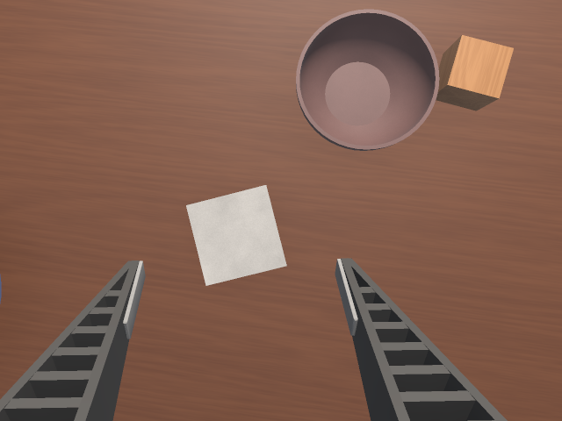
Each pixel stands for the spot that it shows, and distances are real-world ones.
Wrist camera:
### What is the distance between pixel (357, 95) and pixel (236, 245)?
14.6cm

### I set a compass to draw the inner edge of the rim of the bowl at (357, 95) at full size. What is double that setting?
9.1cm

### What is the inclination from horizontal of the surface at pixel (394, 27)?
80 deg

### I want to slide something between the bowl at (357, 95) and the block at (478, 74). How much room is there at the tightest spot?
0.7cm

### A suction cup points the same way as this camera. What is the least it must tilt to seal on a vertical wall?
89 deg

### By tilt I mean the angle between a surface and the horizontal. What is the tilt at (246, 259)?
0 deg

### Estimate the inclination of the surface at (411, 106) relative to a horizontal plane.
53 deg

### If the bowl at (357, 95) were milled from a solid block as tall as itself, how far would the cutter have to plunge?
3.6cm

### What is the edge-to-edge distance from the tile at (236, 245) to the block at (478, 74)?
14.0cm

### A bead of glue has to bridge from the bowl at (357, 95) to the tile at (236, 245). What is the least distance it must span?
5.5cm

